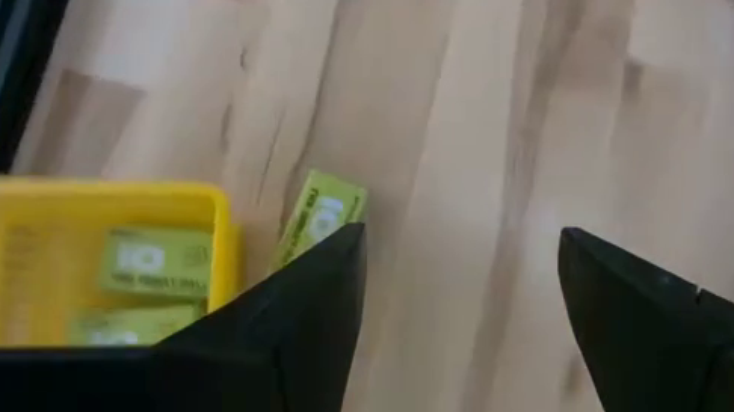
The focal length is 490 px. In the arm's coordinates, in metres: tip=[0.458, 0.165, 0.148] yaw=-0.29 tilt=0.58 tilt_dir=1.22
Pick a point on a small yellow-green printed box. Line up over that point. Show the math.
Small yellow-green printed box: at (154, 264)
Going straight down, the gripper lands at: (431, 262)
Offset right in the picture ≈ -0.128 m
Offset up in the picture ≈ -0.001 m
Picture right, in the arm's axes = (cos(yaw), sin(yaw)) = (cos(-0.29), sin(-0.29)) = (0.958, -0.286)
Picture up, in the arm's axes = (-sin(yaw), cos(yaw)) = (0.286, 0.958)
Move = offset right * picture right + offset up * picture up = -0.128 * (0.958, -0.286) + (-0.001) * (0.286, 0.958) = (-0.123, 0.036) m
New position = tip + move = (0.458, 0.165) + (-0.123, 0.036) = (0.335, 0.201) m
Distance to move = sqrt((-0.123)^2 + 0.036^2) = 0.128 m
Lined up before the move (within 0.02 m)? 0.128 >= 0.02, so no
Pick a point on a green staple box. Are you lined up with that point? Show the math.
Green staple box: at (141, 325)
Going straight down, the gripper lands at: (431, 262)
Offset right in the picture ≈ -0.133 m
Offset up in the picture ≈ -0.028 m
Picture right, in the arm's axes = (cos(yaw), sin(yaw)) = (cos(-0.29), sin(-0.29)) = (0.958, -0.286)
Picture up, in the arm's axes = (-sin(yaw), cos(yaw)) = (0.286, 0.958)
Move = offset right * picture right + offset up * picture up = -0.133 * (0.958, -0.286) + (-0.028) * (0.286, 0.958) = (-0.135, 0.011) m
New position = tip + move = (0.458, 0.165) + (-0.135, 0.011) = (0.323, 0.176) m
Distance to move = sqrt((-0.135)^2 + 0.011^2) = 0.135 m
Lined up (within 0.02 m)? 0.135 >= 0.02, so no
